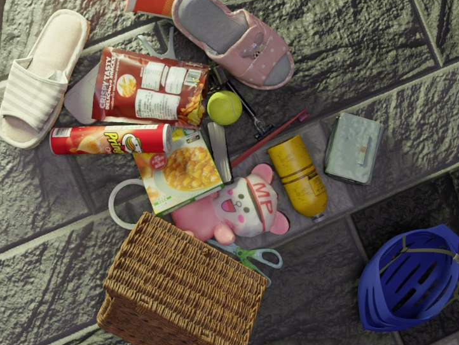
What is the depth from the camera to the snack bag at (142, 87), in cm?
105.6
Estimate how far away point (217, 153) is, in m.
1.081
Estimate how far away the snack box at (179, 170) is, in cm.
106.2
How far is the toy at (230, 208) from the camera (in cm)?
107.8
